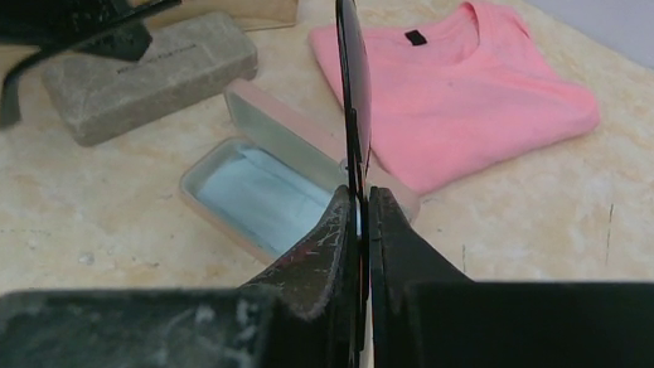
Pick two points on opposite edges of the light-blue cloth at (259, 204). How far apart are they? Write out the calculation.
Actual span ≈ 6.0 cm
Edge pixels: (239, 231), (288, 167)
Span in pixels = √((288 − 239)² + (231 − 167)²) = 81 px
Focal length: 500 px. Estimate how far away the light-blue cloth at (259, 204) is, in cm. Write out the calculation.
Distance = focal length × actual span ÷ span in pixels = 500 × 6.0 ÷ 81 = 37.0 cm
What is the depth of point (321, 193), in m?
0.376
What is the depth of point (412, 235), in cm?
10.5
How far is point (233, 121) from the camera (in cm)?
38.8
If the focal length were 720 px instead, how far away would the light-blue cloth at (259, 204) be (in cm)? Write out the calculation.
Distance = focal length × actual span ÷ span in pixels = 720 × 6.0 ÷ 81 = 53.3 cm
